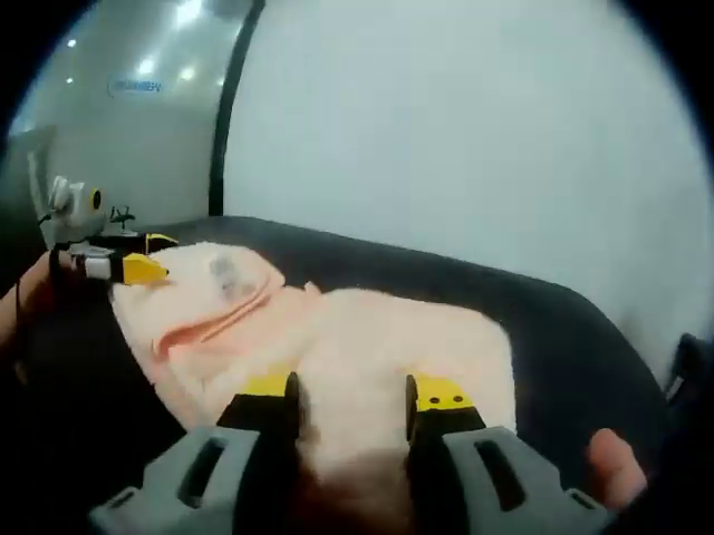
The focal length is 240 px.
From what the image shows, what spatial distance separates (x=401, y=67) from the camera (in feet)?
1.406

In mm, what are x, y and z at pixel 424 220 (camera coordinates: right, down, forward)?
(157, -109, 525)

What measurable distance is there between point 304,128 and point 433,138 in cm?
37.8

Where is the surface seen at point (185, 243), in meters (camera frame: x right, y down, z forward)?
(-0.353, -0.049, 0.393)

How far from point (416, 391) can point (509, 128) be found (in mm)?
551

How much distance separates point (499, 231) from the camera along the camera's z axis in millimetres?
449

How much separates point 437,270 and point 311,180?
443 millimetres

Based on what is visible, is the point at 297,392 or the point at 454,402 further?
the point at 297,392

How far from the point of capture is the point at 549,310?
259 mm

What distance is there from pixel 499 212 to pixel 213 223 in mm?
775

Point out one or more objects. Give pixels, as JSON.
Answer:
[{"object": "table", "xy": [558, 334]}]

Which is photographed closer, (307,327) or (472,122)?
(307,327)

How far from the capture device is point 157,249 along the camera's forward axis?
0.224m

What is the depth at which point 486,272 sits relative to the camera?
0.421m

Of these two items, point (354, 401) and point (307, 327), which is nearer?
point (354, 401)

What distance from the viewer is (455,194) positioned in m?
0.476

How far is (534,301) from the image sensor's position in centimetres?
29.1

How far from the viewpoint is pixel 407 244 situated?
1.834ft
